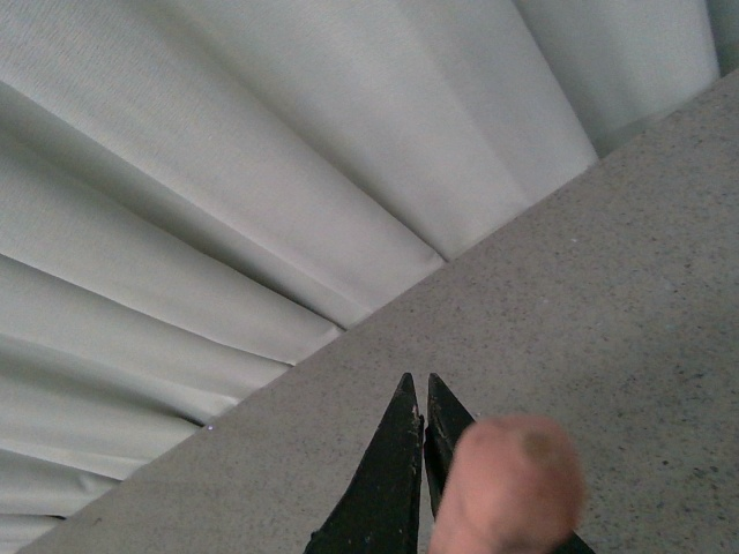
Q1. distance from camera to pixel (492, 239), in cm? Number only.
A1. 43.7

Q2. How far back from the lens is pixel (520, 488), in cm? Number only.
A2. 6.4

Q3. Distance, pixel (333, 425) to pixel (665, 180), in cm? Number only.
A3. 36.6

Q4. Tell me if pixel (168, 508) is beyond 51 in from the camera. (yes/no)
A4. no

